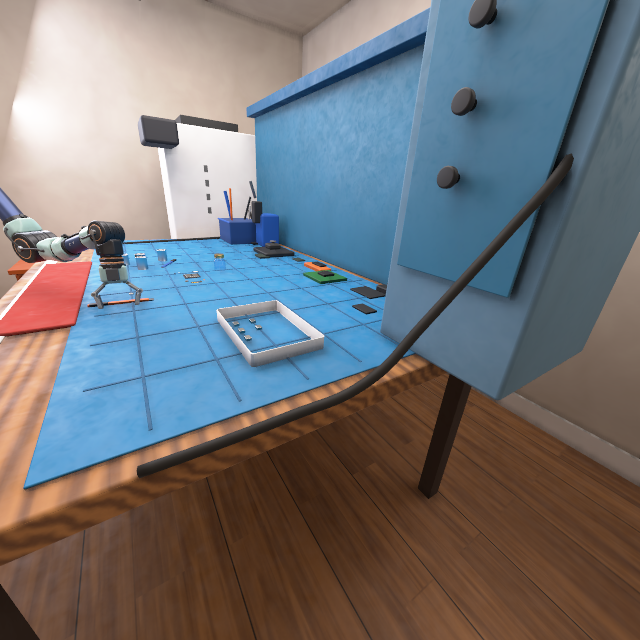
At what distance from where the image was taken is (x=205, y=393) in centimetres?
57.1

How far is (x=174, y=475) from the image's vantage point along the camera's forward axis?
1.439 ft

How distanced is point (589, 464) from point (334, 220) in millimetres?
1785

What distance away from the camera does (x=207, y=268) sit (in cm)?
142.8

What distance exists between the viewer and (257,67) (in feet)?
9.042

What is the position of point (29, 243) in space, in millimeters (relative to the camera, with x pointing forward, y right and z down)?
(924, -926, -244)

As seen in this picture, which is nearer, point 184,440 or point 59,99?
point 184,440

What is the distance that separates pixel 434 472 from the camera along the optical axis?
1168 millimetres

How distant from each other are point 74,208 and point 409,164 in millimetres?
2922

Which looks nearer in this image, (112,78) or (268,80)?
(112,78)

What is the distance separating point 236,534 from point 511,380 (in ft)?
3.504

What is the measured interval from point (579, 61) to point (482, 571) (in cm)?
137.5

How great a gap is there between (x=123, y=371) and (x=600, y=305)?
1166mm

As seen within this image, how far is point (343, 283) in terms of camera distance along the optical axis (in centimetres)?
132.0

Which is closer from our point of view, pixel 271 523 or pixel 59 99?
pixel 271 523

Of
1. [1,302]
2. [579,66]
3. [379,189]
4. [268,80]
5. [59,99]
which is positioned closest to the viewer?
[579,66]

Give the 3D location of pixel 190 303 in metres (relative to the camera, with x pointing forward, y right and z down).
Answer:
(0.992, -0.443, -0.056)

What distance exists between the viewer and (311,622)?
2.805 ft

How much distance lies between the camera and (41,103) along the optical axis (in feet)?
6.976

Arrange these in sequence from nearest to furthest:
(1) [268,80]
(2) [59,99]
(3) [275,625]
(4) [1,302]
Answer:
(3) [275,625]
(4) [1,302]
(2) [59,99]
(1) [268,80]

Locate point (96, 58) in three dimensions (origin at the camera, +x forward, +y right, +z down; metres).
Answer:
(2.189, -1.688, -1.975)

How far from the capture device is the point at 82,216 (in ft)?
8.126

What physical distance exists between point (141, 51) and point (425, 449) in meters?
3.505
